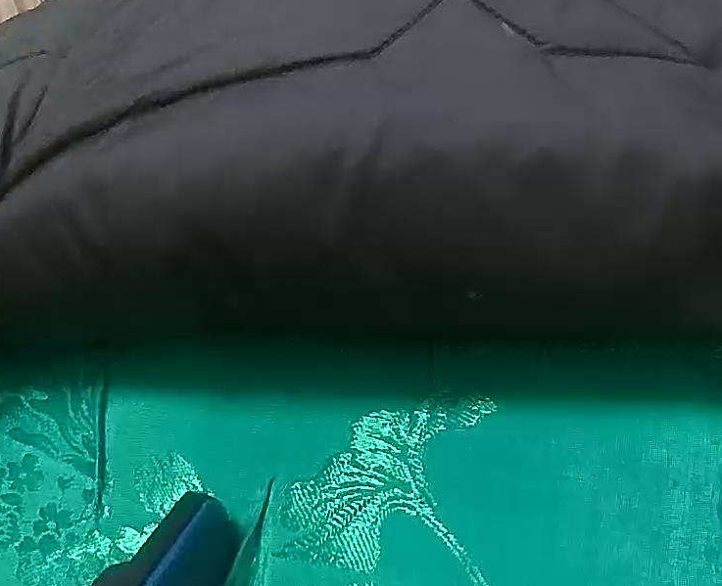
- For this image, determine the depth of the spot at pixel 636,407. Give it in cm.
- The spot at pixel 636,407 sits about 10.8 cm away.
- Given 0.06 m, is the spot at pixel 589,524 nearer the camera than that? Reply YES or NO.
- NO
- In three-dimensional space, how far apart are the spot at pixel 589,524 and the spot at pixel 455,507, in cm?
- The distance is about 2.5 cm.
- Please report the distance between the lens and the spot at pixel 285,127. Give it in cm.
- I'd say 10.3 cm.
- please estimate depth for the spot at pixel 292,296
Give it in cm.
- Around 11.4 cm.
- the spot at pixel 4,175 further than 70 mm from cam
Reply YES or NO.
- YES
